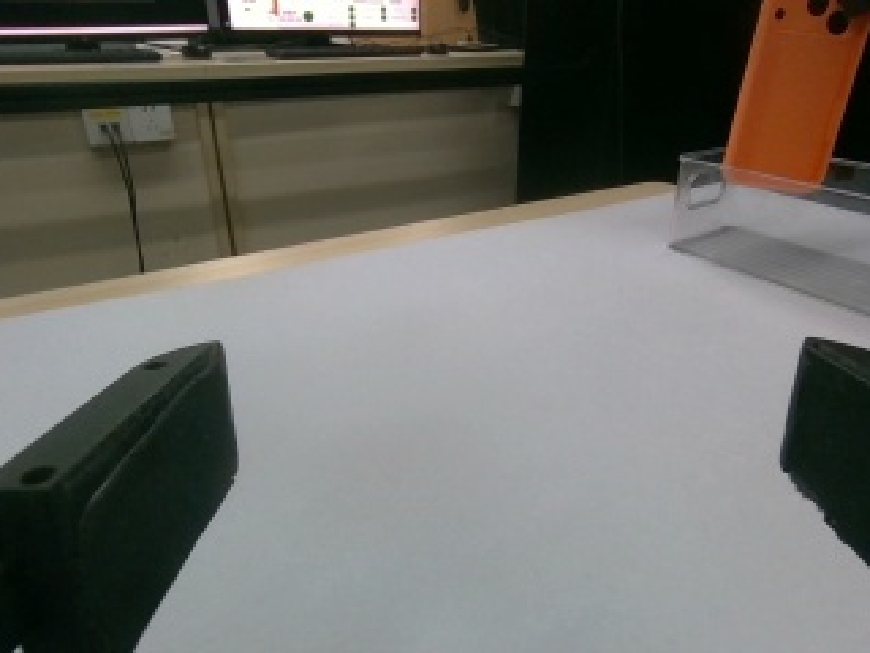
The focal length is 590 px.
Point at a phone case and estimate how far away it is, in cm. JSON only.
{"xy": [806, 50], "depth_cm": 40.7}
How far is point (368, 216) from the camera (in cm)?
168.7
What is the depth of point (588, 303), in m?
0.378
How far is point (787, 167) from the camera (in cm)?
43.1
